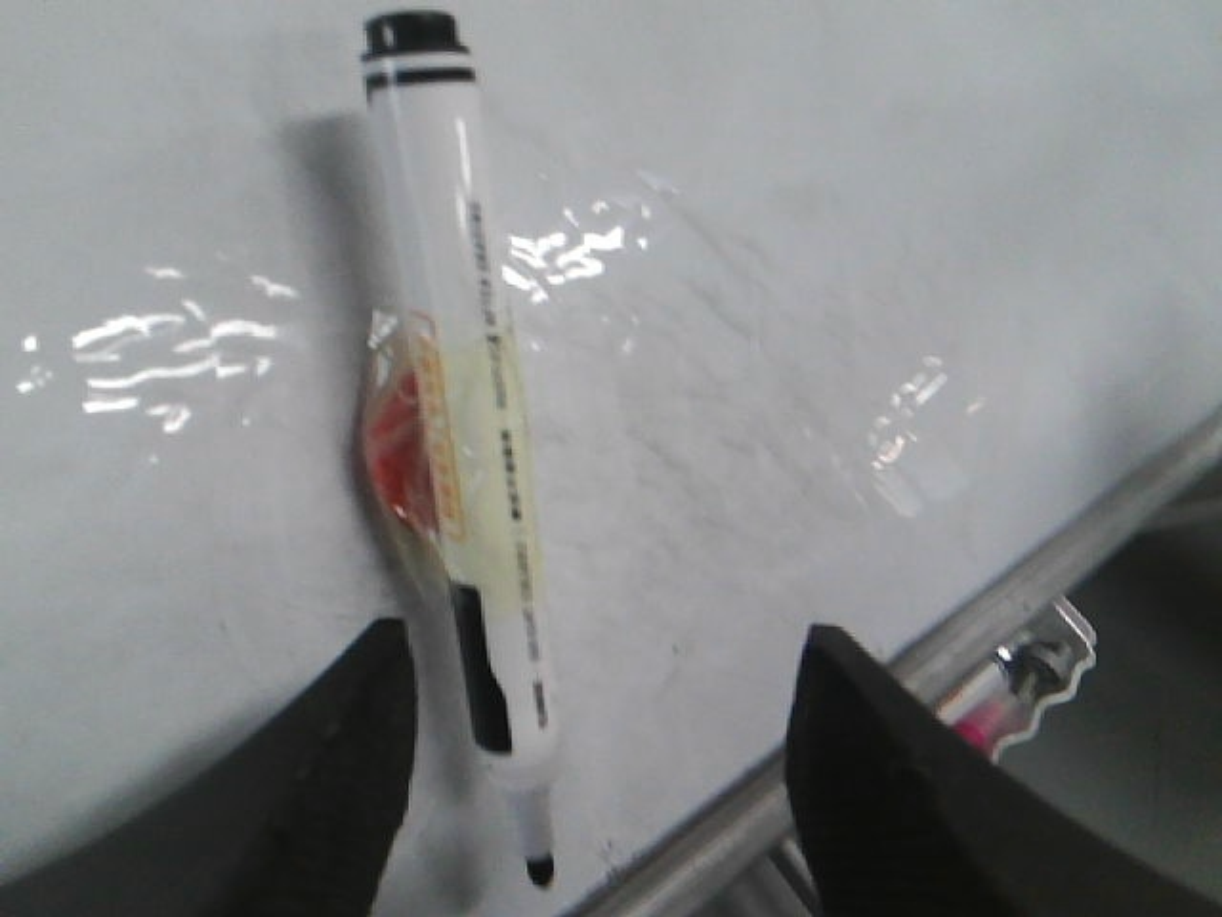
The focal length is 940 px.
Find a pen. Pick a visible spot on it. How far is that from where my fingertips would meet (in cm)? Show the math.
Where the fingertips would meet: at (609, 688), depth ≈ 11.6 cm
Pen: at (468, 383), depth ≈ 13.9 cm
Ahead = object depth - fingertip depth = 13.9 - 11.6 = 2.3 cm
Right of the fingertips ≈ -2.1 cm
Down from the fingertips ≈ -3.9 cm
Distance = sqrt(ahead^2 + right^2 + down^2) = sqrt(2.3^2 + (-2.1)^2 + (-3.9)^2) = 5.0 cm
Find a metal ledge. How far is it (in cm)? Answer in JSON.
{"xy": [1070, 554], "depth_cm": 32.2}
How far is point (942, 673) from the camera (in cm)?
27.4
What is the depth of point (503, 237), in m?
0.174
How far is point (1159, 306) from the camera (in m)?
0.360
